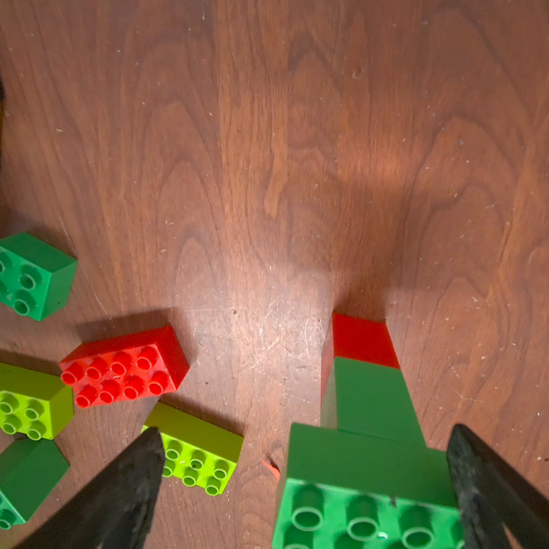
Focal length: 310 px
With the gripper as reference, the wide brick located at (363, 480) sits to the right.
